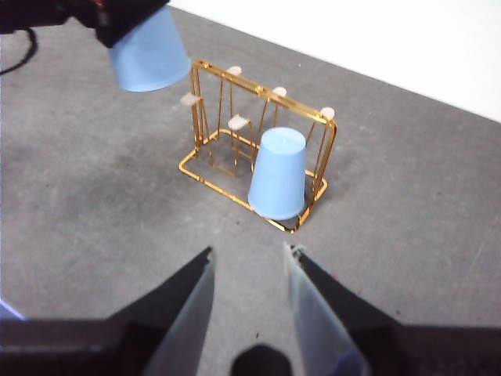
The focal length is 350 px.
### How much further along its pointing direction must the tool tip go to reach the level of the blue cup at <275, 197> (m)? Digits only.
0.312

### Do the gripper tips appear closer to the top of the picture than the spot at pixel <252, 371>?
yes

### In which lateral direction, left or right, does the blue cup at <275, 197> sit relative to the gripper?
right

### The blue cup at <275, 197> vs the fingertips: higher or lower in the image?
higher

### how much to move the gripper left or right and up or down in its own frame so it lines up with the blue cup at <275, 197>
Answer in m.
right 0.026, down 0.109

